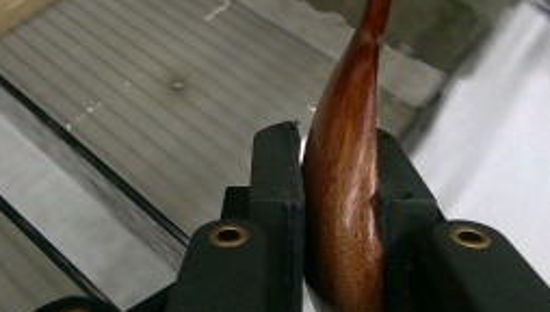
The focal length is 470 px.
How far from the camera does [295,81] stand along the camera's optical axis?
272mm

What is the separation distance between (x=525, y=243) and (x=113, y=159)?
20.9cm

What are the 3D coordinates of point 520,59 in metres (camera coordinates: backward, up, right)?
(-0.284, 0.059, 0.151)

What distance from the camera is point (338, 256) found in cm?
7.8

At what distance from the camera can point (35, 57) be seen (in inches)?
11.03

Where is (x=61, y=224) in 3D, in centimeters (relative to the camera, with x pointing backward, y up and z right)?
(-22.8, -3.3, -10.2)

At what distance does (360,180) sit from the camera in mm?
81

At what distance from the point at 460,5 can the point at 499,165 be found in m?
0.09

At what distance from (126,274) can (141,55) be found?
13.2 centimetres

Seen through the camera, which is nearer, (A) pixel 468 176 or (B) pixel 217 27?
(A) pixel 468 176

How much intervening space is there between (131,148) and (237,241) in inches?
7.56

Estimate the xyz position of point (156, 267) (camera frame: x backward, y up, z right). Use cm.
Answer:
(-21.9, -5.1, -5.4)

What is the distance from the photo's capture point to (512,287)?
61 mm

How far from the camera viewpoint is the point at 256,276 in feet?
0.21

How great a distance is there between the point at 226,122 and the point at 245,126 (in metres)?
0.01

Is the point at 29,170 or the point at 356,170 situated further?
the point at 29,170

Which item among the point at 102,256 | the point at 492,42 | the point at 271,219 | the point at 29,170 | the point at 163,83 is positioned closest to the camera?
the point at 271,219

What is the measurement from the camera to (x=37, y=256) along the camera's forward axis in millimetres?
218

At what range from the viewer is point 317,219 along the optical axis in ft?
0.27

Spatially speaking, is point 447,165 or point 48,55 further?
point 48,55

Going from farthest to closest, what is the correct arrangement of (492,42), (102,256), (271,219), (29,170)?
(492,42), (29,170), (102,256), (271,219)

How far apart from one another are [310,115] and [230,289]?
0.669ft

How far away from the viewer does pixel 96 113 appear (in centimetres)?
26.0
